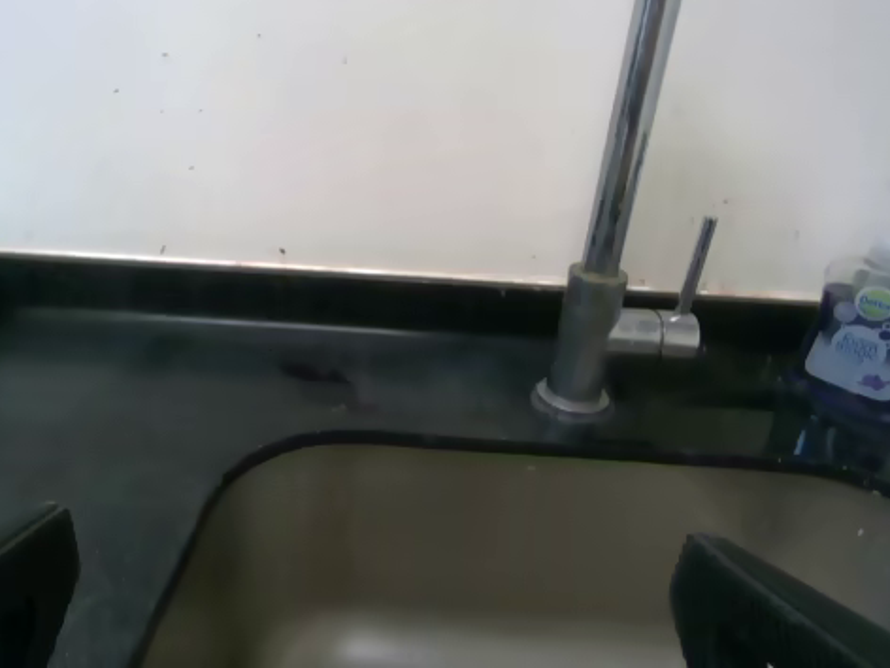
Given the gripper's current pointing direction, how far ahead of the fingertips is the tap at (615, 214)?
Roughly 29.6 cm.

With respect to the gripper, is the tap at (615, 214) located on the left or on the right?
Right.

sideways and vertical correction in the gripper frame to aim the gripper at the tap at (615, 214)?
14.0 cm to the right / 3.6 cm down.

